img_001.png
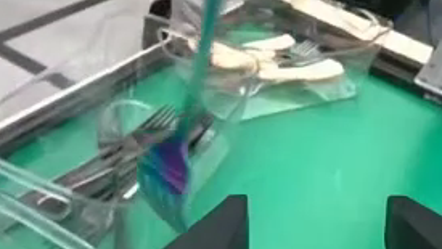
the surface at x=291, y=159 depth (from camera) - 57.0 centimetres
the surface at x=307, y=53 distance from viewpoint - 73.5 centimetres
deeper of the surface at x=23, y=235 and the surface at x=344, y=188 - the surface at x=344, y=188
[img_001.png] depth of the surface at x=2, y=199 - 46.1 centimetres
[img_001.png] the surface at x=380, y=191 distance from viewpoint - 55.0 centimetres
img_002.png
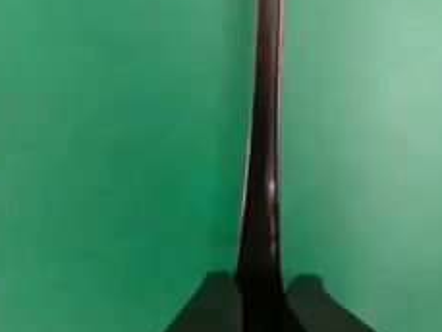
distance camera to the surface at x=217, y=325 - 8.2 centimetres
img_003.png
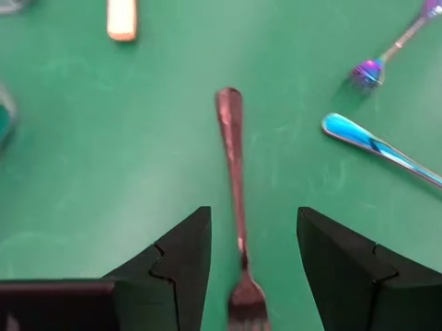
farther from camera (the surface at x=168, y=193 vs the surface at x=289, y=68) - the surface at x=289, y=68
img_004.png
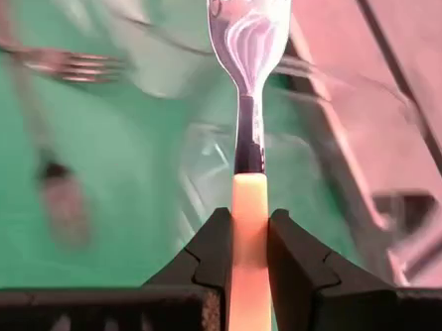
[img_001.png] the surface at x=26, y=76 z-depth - 200.8 centimetres
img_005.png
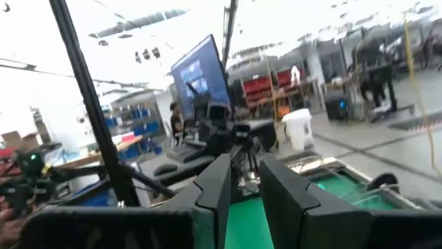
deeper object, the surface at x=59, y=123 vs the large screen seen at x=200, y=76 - the surface at x=59, y=123
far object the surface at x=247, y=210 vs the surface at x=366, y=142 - the surface at x=366, y=142
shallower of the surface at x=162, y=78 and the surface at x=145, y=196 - the surface at x=145, y=196
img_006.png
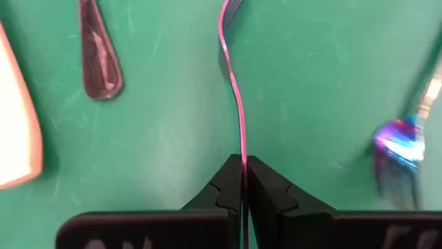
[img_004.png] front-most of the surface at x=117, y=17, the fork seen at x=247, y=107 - the fork seen at x=247, y=107
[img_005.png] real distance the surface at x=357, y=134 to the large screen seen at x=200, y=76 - 329.2 centimetres
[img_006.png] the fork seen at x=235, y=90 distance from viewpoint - 11.7 centimetres
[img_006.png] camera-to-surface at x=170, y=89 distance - 11.6 centimetres
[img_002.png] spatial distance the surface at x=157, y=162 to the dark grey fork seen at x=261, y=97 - 2.3 centimetres
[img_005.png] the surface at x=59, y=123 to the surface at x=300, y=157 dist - 389.1 centimetres
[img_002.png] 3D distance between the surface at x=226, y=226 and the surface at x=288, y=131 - 2.1 centimetres
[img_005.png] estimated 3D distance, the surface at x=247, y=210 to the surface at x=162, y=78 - 479.9 centimetres
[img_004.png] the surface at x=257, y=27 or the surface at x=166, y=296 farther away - the surface at x=257, y=27
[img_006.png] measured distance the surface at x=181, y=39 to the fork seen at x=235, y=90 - 4.2 centimetres
